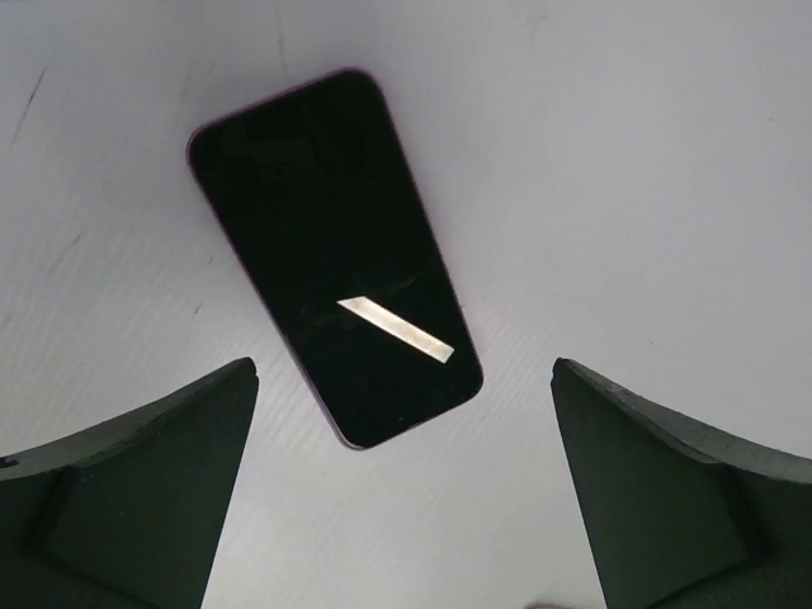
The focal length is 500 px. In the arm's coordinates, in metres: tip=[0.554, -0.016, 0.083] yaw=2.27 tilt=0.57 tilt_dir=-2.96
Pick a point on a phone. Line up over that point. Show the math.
Phone: at (336, 248)
Spot straight below the gripper: (364, 306)
Offset right in the picture: about -0.009 m
Offset up in the picture: about 0.025 m
Picture right, in the arm's axes = (cos(yaw), sin(yaw)) = (cos(2.27), sin(2.27)) = (-0.644, 0.765)
Picture up, in the arm's axes = (-sin(yaw), cos(yaw)) = (-0.765, -0.644)
Move = offset right * picture right + offset up * picture up = -0.009 * (-0.644, 0.765) + 0.025 * (-0.765, -0.644) = (-0.013, -0.023) m
Goal = tip + move = (0.554, -0.016) + (-0.013, -0.023) = (0.541, -0.039) m
Distance to move = sqrt((-0.013)^2 + (-0.023)^2) = 0.026 m
Lined up before moving (within 0.02 m)? 0.026 >= 0.02, so no
